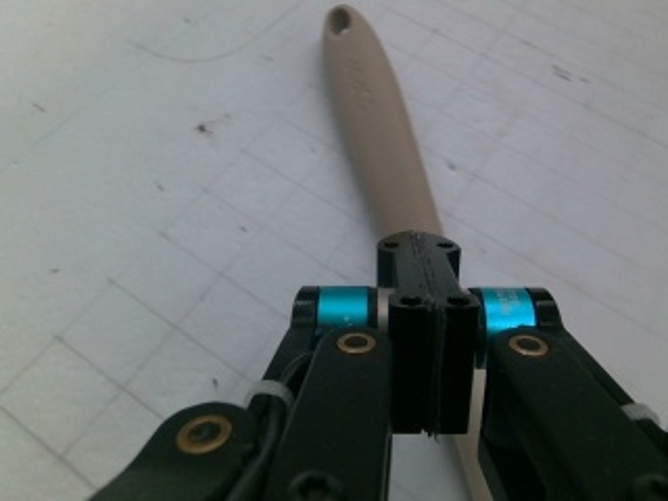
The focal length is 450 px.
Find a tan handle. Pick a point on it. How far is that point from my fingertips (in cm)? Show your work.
Where the fingertips would meet: pixel (408, 280), depth ≈ 11.4 cm
Tan handle: pixel (368, 99), depth ≈ 15.9 cm
Forward = object depth - fingertip depth = 15.9 - 11.4 = 4.5 cm
Right of the fingertips ≈ -1.0 cm
Down from the fingertips ≈ -6.1 cm
Total distance = √(forward² + right² + down²) = √(4.5² + (-1.0)² + (-6.1)²) = 7.6 cm
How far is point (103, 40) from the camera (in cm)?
17.5
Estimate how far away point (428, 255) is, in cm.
8.8
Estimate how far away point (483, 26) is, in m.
0.200
